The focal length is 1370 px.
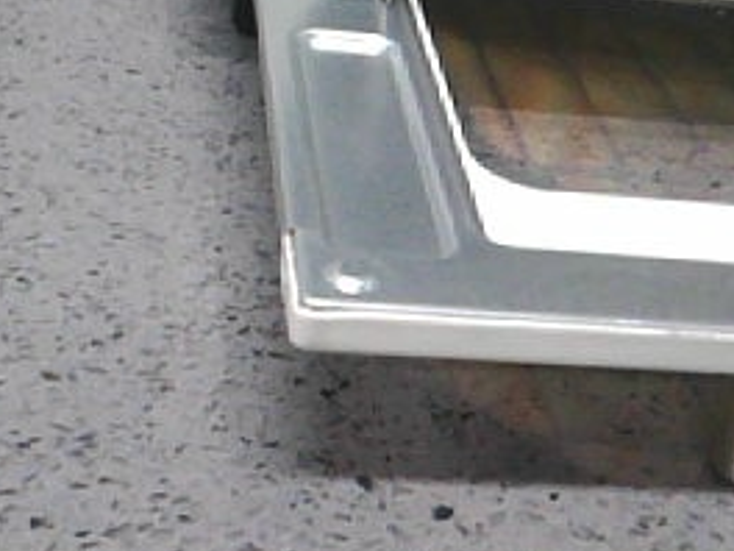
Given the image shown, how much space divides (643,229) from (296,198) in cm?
5.5

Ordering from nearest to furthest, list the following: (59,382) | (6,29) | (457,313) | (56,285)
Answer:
1. (457,313)
2. (59,382)
3. (56,285)
4. (6,29)

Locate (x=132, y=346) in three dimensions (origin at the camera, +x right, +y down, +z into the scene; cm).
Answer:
(-4.0, 1.2, 23.1)

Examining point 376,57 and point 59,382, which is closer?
point 59,382

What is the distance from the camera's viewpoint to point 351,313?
7.27 inches

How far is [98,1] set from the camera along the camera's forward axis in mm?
356

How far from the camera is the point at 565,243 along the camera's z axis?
0.685 ft

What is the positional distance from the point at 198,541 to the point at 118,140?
4.86 inches

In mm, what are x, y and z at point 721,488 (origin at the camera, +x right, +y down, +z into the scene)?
(57, 34, 218)

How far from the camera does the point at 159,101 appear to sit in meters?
0.311

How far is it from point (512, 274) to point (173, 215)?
0.301 ft

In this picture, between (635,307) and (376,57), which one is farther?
(376,57)

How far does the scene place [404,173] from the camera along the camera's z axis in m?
0.219

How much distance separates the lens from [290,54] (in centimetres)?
24.7

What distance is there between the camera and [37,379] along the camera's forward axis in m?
0.219

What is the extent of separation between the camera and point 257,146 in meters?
0.299

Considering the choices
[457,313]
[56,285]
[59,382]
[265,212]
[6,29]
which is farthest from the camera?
[6,29]

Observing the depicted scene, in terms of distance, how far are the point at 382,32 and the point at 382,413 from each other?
7.7 cm

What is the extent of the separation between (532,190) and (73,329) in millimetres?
81

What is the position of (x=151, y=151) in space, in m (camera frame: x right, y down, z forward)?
(-0.046, -0.026, 0.291)

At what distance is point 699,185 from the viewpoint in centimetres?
30.7

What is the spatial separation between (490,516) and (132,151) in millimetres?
125
